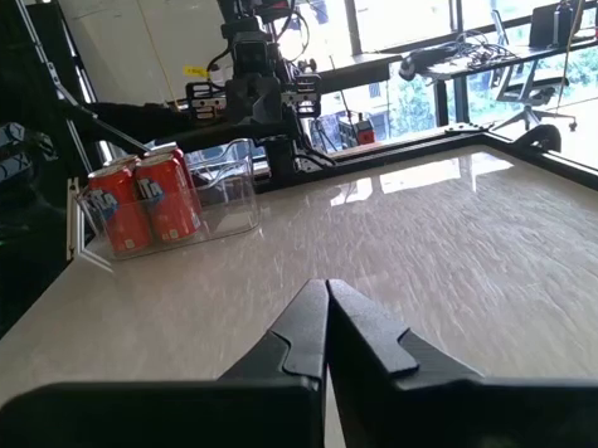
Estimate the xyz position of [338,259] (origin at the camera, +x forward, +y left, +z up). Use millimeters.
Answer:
(476, -45, -42)

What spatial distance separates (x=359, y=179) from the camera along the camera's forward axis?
2.352 feet

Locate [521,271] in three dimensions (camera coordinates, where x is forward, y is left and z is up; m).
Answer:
(0.388, -0.210, -0.045)

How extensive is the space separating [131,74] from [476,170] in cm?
312.4

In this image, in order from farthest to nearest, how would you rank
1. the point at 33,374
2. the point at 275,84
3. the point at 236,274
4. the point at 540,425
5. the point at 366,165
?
the point at 366,165 → the point at 275,84 → the point at 236,274 → the point at 33,374 → the point at 540,425

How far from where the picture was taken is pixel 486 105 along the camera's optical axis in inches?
120.96

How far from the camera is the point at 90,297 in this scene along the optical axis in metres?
0.51

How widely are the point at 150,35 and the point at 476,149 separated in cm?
297.0

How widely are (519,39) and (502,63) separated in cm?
39.0

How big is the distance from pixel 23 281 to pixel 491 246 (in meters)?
0.69

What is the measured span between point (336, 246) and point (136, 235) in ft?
1.01

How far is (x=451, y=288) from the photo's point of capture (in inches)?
15.15

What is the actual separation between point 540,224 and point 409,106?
2.81m

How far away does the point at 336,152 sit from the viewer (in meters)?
0.87

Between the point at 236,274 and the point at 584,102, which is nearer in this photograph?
the point at 236,274

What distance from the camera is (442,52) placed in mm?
2935

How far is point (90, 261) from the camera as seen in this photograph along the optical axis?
2.064ft

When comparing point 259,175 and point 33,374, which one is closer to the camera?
point 33,374

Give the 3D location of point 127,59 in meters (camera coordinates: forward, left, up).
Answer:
(3.073, 1.308, 1.253)

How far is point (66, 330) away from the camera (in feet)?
1.49

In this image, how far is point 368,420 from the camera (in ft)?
0.22

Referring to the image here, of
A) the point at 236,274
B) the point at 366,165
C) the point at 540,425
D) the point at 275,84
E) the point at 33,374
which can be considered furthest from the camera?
the point at 366,165

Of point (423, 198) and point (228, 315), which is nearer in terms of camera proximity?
point (228, 315)
